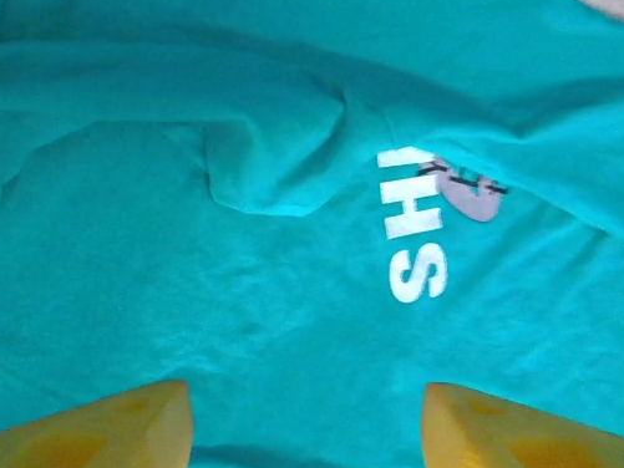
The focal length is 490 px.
In this image, the depth of pixel (x=283, y=34) is roughly 200 mm.
Going straight from pixel (x=368, y=49) to pixel (x=46, y=286) covers 164 mm.
Comparing pixel (x=529, y=213) with pixel (x=308, y=335), the object at greater depth is pixel (x=529, y=213).
The z-distance from the camera to pixel (x=576, y=127) is 261 mm.
Of pixel (x=46, y=286) and pixel (x=365, y=84), the one in front from the camera's view is pixel (x=46, y=286).
Going straight from pixel (x=529, y=213) to pixel (x=308, y=335) covers 137 mm.
By my estimate, pixel (x=368, y=49) is 214 mm from the camera.
